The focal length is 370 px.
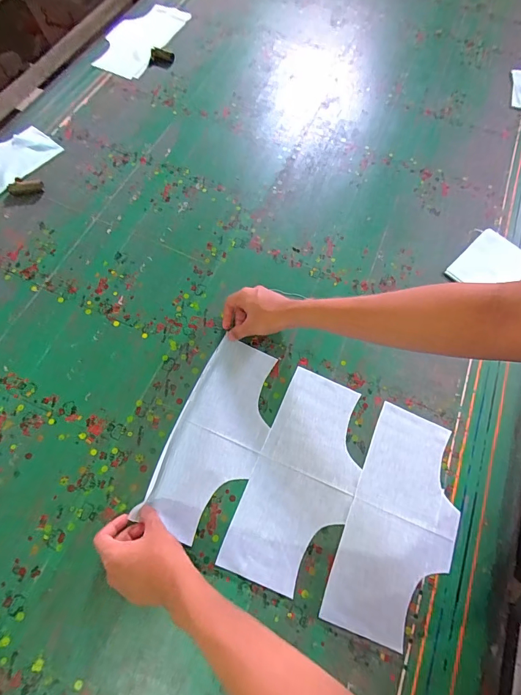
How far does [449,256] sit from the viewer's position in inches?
28.30

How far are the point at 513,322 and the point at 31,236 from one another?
0.83 m

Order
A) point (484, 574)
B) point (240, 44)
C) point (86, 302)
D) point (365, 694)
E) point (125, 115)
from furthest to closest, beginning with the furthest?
point (240, 44) → point (125, 115) → point (86, 302) → point (484, 574) → point (365, 694)

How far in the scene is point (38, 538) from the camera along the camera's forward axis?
53.7cm

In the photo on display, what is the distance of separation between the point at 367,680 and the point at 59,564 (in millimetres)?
437

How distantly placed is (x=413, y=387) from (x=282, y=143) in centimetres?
63.9

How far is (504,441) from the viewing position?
23.62 inches

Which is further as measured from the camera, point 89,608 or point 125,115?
point 125,115

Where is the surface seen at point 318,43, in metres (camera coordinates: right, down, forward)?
(0.170, -0.880, 1.044)

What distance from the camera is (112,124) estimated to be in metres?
0.87

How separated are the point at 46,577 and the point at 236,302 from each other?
47.7 cm

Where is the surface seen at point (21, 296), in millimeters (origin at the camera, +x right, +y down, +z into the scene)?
(-437, -94, 690)

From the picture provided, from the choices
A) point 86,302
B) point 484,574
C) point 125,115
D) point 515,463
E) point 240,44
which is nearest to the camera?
point 484,574

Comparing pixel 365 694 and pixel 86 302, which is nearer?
pixel 365 694

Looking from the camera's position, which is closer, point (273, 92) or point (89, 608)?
point (89, 608)

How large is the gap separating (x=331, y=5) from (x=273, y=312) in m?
1.16

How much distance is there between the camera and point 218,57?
992 mm

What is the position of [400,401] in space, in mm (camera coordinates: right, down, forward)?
(236, 90, 614)

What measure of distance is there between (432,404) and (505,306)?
0.28 metres

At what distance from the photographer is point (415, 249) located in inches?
28.83

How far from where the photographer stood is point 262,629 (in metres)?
0.38

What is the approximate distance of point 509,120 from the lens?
89.6cm

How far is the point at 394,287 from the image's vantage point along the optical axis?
703 millimetres
